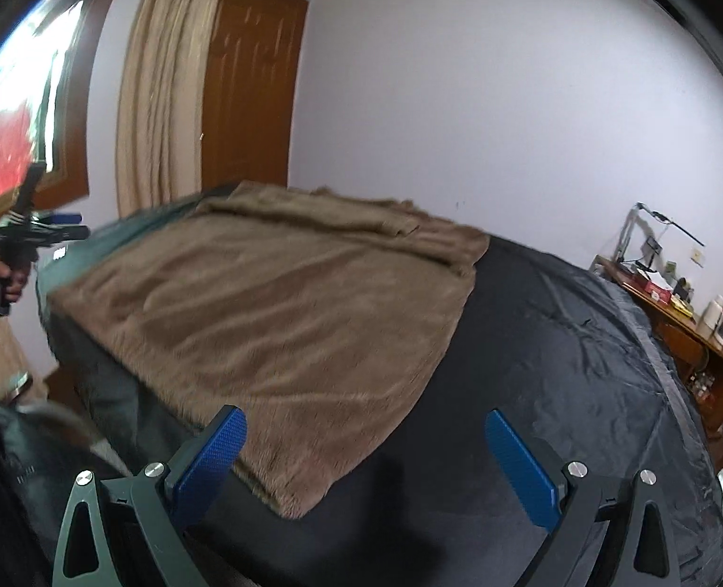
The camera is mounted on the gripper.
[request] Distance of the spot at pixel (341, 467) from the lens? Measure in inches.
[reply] 5.7 inches.
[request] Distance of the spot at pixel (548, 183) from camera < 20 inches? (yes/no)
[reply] no
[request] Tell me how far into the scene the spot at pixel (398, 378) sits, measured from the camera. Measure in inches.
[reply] Somewhere near 8.2 inches.
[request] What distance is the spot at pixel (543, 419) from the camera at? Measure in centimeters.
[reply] The depth is 18.6 centimeters.
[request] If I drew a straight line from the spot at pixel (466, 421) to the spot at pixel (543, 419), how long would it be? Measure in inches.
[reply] About 2.9 inches.
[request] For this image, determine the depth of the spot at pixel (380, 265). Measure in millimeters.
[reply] Roughly 363 millimeters.
